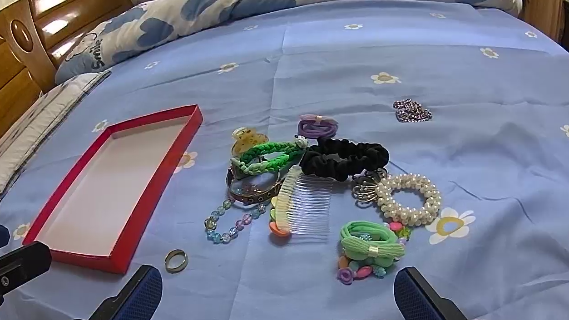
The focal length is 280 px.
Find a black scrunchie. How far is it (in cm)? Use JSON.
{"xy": [345, 154], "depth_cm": 28.4}
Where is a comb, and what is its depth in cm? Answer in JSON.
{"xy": [307, 212], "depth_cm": 25.7}
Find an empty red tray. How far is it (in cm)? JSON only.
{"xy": [113, 189], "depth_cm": 35.2}
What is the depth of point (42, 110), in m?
0.640
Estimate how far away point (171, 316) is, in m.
0.201
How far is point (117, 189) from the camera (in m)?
0.350
